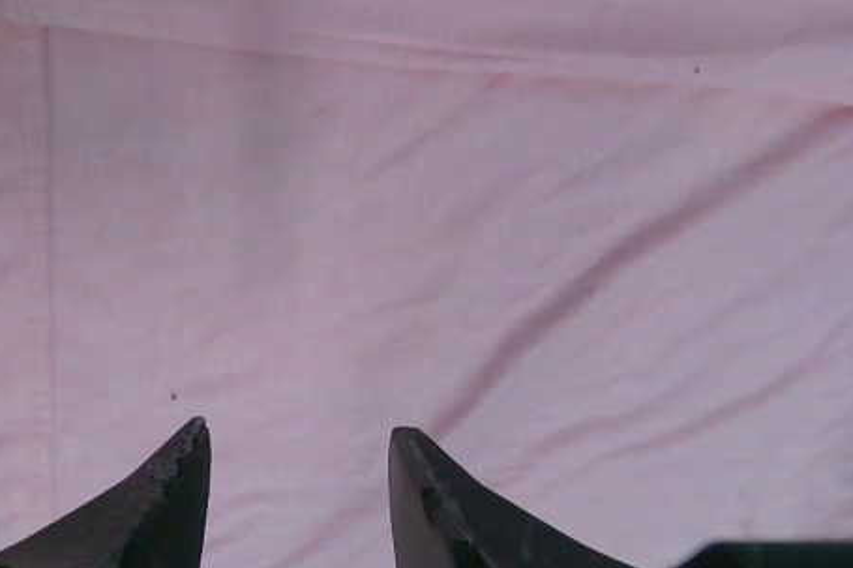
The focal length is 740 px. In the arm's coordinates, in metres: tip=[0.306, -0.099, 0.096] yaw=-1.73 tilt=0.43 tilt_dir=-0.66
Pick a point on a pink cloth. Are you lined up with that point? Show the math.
Pink cloth: pixel (537, 179)
Spot straight below the gripper: (245, 276)
Gap right in the image: about 0.091 m
Gap up in the image: about 0.026 m
Image right, in the arm's axes = (cos(yaw), sin(yaw)) = (cos(-1.73), sin(-1.73)) = (-0.159, -0.987)
Image up, in the arm's axes = (-sin(yaw), cos(yaw)) = (0.987, -0.159)
Move = gap right * image right + gap up * image up = 0.091 * (-0.159, -0.987) + 0.026 * (0.987, -0.159) = (0.011, -0.094) m
New position = tip + move = (0.306, -0.099) + (0.011, -0.094) = (0.317, -0.193) m
Length of the move = sqrt(0.011^2 + (-0.094)^2) = 0.095 m
Lined up (within 0.02 m)? 0.095 >= 0.02, so no
